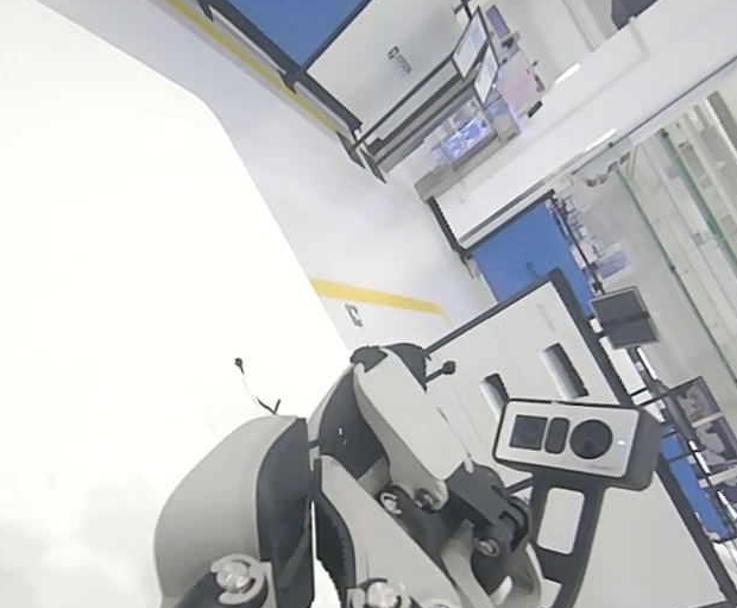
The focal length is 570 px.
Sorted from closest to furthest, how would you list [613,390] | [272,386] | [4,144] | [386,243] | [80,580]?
[80,580]
[4,144]
[272,386]
[613,390]
[386,243]

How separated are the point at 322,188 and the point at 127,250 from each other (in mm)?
2572

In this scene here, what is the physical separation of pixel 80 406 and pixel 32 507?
0.230 ft

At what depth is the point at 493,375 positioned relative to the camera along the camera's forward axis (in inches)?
44.83

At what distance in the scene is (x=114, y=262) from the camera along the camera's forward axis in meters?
0.380

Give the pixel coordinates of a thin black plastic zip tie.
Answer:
(239,364)

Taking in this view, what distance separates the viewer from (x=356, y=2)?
3174mm

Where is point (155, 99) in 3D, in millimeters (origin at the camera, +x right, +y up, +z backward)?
(-209, 190, -572)

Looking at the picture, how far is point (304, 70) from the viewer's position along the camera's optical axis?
3330mm

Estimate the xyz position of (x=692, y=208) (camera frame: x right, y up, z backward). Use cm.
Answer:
(239.7, 62.9, -463.4)

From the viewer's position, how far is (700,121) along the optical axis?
4.642m

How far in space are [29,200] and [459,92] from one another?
12.544 feet

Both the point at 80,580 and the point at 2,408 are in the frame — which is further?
the point at 2,408

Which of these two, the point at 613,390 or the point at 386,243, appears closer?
the point at 613,390

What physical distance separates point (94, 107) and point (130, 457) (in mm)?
317

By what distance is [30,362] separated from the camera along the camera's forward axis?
0.888ft

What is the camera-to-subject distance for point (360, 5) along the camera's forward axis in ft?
10.500

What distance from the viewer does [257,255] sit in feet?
1.879
